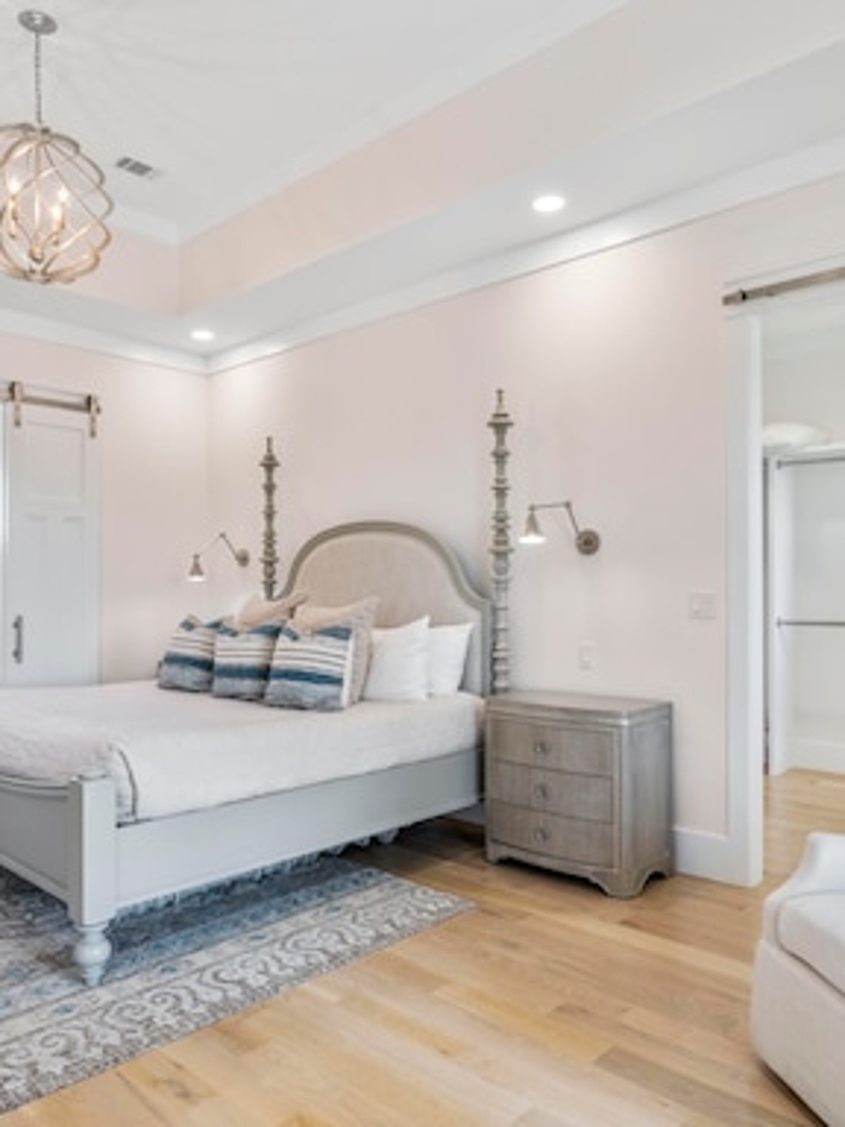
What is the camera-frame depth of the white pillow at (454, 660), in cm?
422.7
